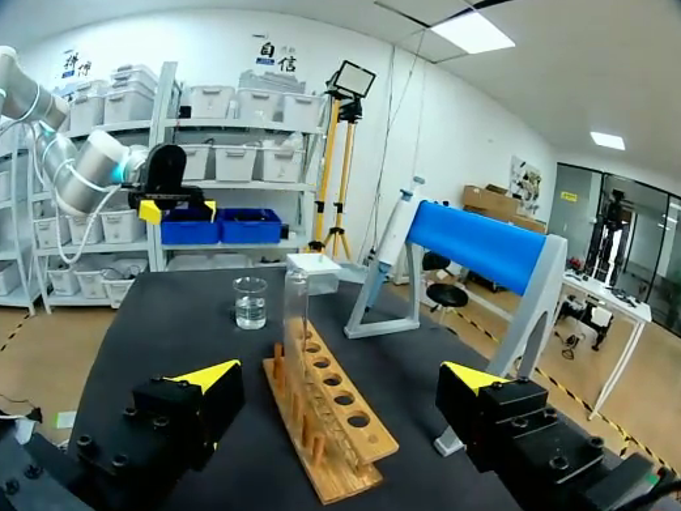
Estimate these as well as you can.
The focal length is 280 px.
For this image, determine the depth of the point at (x=311, y=116). -> Approximately 5.8 feet.
Does the gap between the lens and the point at (x=442, y=467) exceed 0.4 feet? -> Yes.
depth check: the point at (x=199, y=135) beyond the point at (x=141, y=90)? -> Yes.
How far into the scene is the point at (x=537, y=105), counting from the camera? -> Approximately 8.6 feet.
Give me the depth of the point at (x=314, y=319). -> Approximately 1.8 feet.
What's the range from the camera to the point at (x=373, y=94)? -> Approximately 7.9 feet.
Give me the direct distance from the point at (x=442, y=467) to the point at (x=311, y=116). -> Approximately 6.5 feet.
